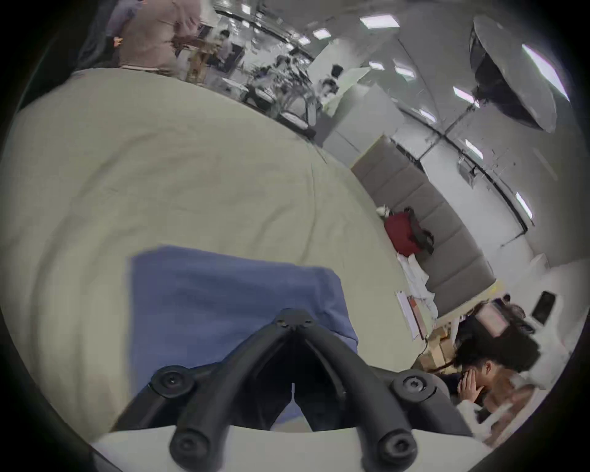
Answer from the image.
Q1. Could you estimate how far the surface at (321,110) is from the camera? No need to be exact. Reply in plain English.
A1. From the lens, the surface at (321,110) is about 2.59 meters away.

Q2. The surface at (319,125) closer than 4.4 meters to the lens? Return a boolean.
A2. true

